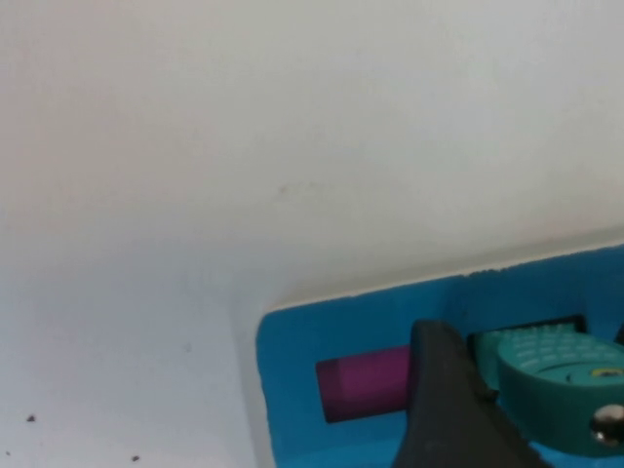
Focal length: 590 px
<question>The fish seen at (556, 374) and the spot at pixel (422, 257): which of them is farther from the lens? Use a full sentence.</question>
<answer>From the camera's viewpoint, the farther of the fish seen at (556, 374) and the spot at pixel (422, 257) is the spot at pixel (422, 257).</answer>
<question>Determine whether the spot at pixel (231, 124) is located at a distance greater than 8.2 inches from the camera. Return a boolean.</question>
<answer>False</answer>
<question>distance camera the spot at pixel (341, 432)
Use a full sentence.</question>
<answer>The distance between the lens and the spot at pixel (341, 432) is 5.2 inches.</answer>
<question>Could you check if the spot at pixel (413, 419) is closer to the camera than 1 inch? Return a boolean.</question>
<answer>False</answer>
